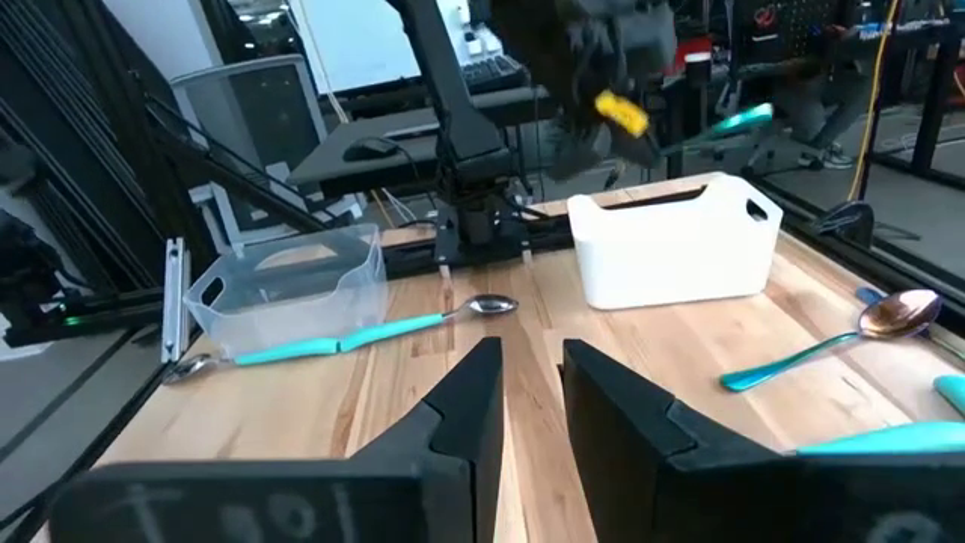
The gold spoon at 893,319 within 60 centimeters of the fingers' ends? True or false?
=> true
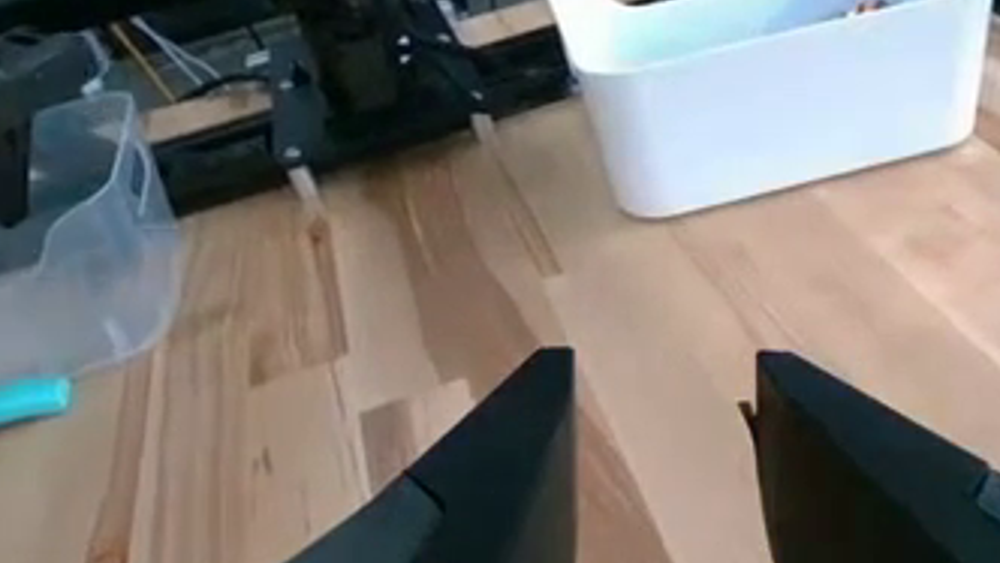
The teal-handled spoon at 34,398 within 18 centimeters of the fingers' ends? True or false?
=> false
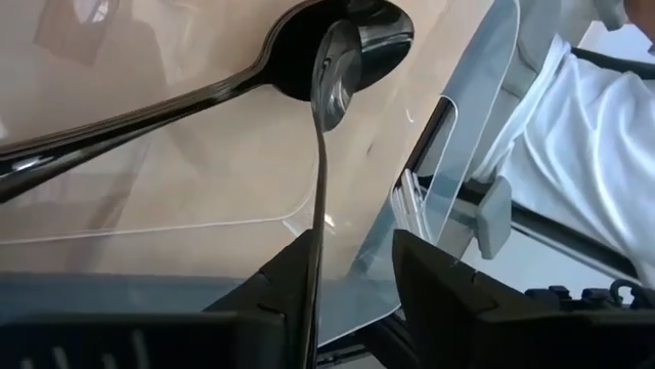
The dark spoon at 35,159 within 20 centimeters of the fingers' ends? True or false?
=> true
